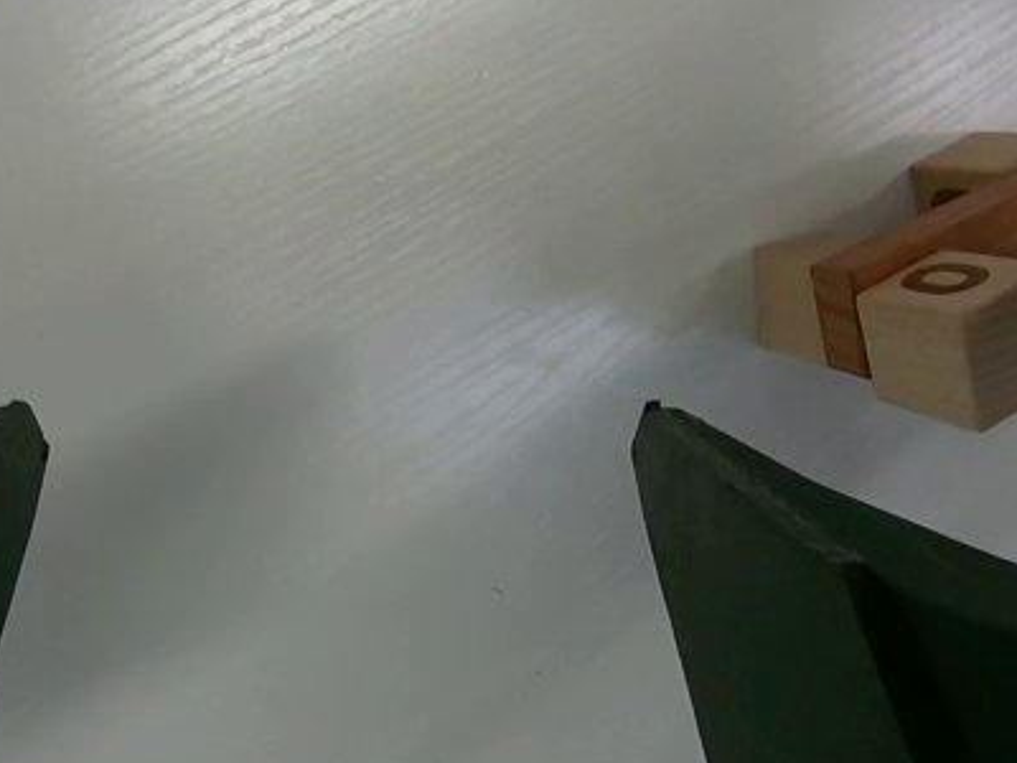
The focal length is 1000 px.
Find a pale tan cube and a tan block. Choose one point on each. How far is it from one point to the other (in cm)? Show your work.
Pale tan cube: at (789, 319), depth: about 27.1 cm
Tan block: at (964, 329), depth: about 21.6 cm
Gap across the image: about 1.6 cm
Depth gap = 27.1 - 21.6 = 5.5 cm
Distance = sqrt(gap across the image^2 + depth gap^2) = sqrt(1.6^2 + 5.5^2) = 5.7 cm
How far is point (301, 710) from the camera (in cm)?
25.7
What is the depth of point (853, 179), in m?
0.292
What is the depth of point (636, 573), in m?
0.289
